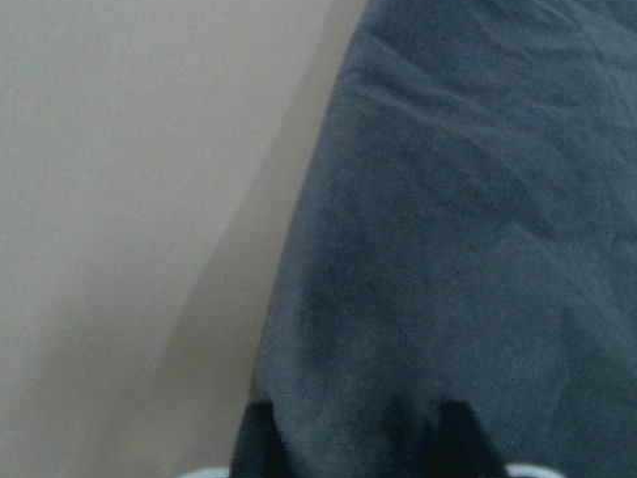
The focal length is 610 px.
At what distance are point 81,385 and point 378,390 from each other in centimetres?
8.3

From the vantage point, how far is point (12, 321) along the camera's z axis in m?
0.167

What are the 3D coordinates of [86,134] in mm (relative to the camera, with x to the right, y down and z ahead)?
(-68, -31, 178)

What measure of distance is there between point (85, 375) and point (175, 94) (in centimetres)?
8.8

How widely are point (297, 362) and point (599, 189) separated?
0.130 m

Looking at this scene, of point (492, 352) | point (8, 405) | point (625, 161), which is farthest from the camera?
point (625, 161)

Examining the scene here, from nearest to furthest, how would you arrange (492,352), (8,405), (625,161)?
(8,405) < (492,352) < (625,161)

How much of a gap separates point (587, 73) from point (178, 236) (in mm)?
156

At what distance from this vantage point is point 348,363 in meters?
0.167

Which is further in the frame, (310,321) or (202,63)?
(202,63)

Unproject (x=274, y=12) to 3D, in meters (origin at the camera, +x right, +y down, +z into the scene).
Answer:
(-0.015, -0.077, 0.204)

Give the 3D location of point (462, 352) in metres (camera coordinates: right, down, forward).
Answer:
(0.044, 0.034, 0.187)

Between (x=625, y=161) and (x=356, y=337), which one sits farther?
(x=625, y=161)

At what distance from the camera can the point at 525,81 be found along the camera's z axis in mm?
212

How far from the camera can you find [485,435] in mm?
132

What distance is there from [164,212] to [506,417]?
0.122 m

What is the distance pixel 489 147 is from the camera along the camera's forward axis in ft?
0.659

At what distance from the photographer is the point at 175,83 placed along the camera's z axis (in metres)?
0.190

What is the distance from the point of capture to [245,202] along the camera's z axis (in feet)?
0.639

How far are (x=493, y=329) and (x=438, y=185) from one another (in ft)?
0.158

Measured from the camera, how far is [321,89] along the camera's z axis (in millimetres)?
210

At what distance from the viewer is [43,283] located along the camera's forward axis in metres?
0.171

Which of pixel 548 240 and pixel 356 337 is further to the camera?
pixel 548 240
